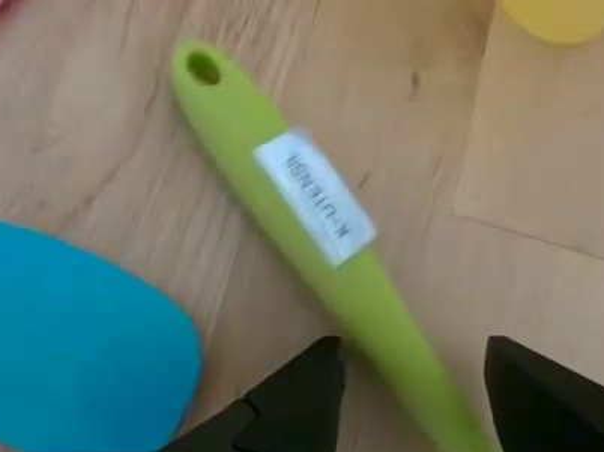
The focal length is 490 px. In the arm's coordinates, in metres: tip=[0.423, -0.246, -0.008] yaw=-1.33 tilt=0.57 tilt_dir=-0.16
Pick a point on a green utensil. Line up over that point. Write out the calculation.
Green utensil: at (331, 254)
Where the gripper would land: (410, 354)
Gap right in the image ≈ -0.021 m
Gap up in the image ≈ 0.019 m
Image right, in the arm's axes = (cos(yaw), sin(yaw)) = (cos(-1.33), sin(-1.33)) = (0.238, -0.971)
Image up, in the arm's axes = (-sin(yaw), cos(yaw)) = (0.971, 0.238)
Move = gap right × image right + gap up × image up = -0.021 × (0.238, -0.971) + 0.019 × (0.971, 0.238) = (0.013, 0.025) m
Target = tip + move = (0.423, -0.246) + (0.013, 0.025) = (0.436, -0.221) m
Length of the move = √(0.013² + 0.025²) = 0.028 m
Lined up already (within 0.02 m)? 0.028 ≥ 0.02, so no
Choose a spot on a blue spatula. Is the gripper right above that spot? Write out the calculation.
Blue spatula: at (23, 338)
Where the gripper would land: (410, 354)
Gap right in the image ≈ -0.073 m
Gap up in the image ≈ 0.002 m
Image right, in the arm's axes = (cos(yaw), sin(yaw)) = (cos(-1.33), sin(-1.33)) = (0.238, -0.971)
Image up, in the arm's axes = (-sin(yaw), cos(yaw)) = (0.971, 0.238)
Move = gap right × image right + gap up × image up = -0.073 × (0.238, -0.971) + 0.002 × (0.971, 0.238) = (-0.015, 0.071) m
Target = tip + move = (0.423, -0.246) + (-0.015, 0.071) = (0.408, -0.175) m
Length of the move = √((-0.015)² + 0.071²) = 0.073 m
Lined up (within 0.02 m)? 0.073 ≥ 0.02, so no
